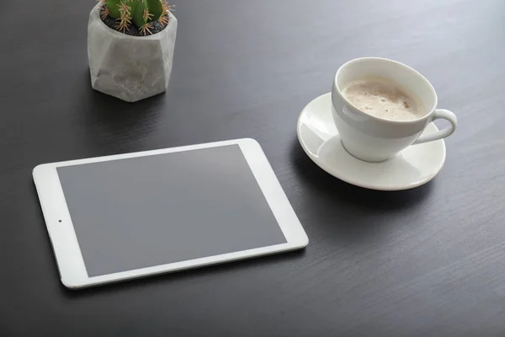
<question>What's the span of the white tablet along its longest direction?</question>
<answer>Approx. 20.1 cm.</answer>
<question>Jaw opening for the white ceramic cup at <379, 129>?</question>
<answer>Approx. 9.0 cm.</answer>
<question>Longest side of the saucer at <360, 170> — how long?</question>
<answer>Approx. 13.1 cm.</answer>
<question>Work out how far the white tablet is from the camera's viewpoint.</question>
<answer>Approx. 92.1 cm.</answer>
